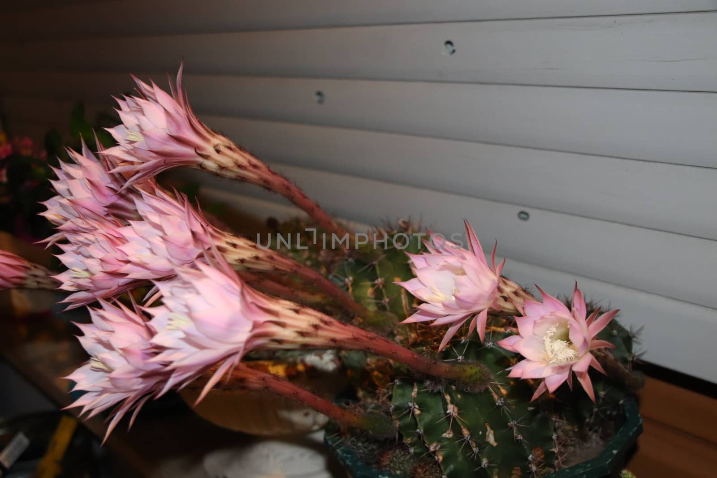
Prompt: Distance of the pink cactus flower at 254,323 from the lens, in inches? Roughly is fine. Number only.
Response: 16

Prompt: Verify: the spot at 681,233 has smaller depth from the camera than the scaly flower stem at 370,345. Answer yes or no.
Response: no

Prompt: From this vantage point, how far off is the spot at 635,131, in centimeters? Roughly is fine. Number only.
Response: 60

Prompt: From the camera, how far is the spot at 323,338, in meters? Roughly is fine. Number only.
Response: 0.45

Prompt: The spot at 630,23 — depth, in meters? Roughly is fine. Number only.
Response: 0.58

